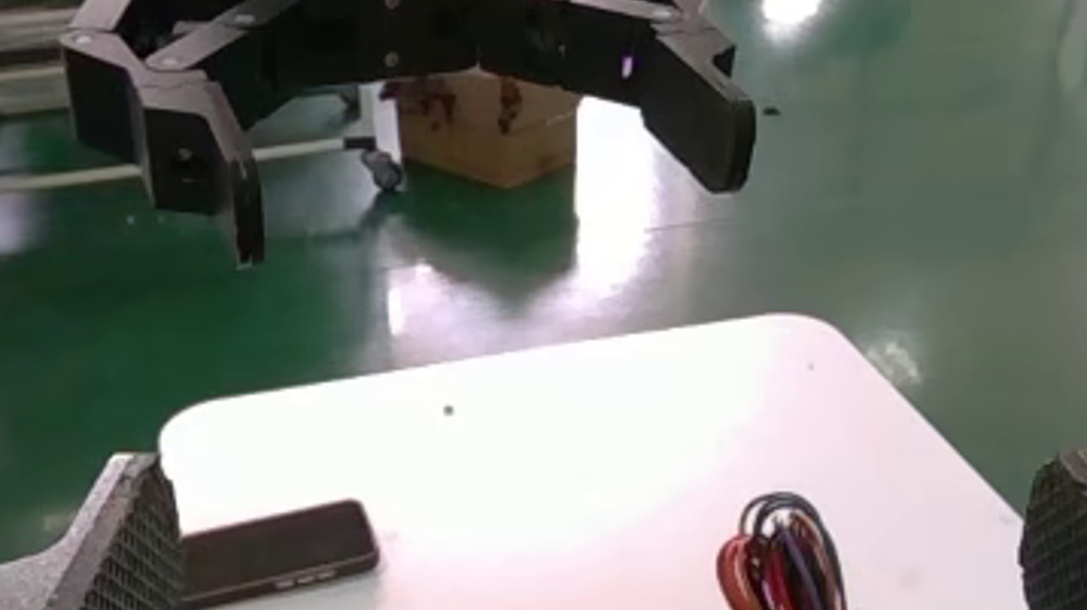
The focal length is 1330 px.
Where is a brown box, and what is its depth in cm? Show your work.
Pixel: (484, 125)
Opposite edges: (400, 108), (574, 149)
Apparent size = sqrt((574 - 400)^2 + (149 - 108)^2) = 179 px
Real size ≈ 43.9 cm
Distance = focal length * real size / apparent size = 1330 * 43.9 / 179 = 326.2 cm
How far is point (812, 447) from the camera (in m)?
1.01
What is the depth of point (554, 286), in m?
2.80
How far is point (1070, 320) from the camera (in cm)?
267.5
